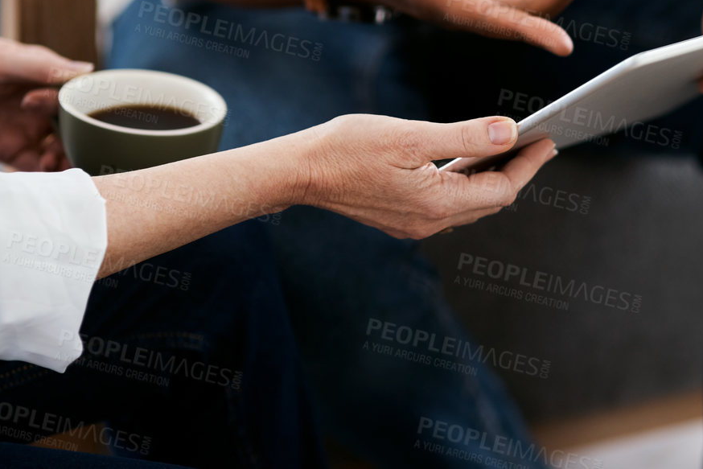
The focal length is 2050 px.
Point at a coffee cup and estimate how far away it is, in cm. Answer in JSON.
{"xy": [137, 120], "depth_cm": 107.7}
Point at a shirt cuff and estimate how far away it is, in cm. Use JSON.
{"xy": [35, 262], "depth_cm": 91.6}
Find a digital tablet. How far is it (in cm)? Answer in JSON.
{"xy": [651, 84], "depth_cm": 104.5}
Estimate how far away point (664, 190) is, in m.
1.432
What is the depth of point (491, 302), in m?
1.388
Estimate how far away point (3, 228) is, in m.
0.916
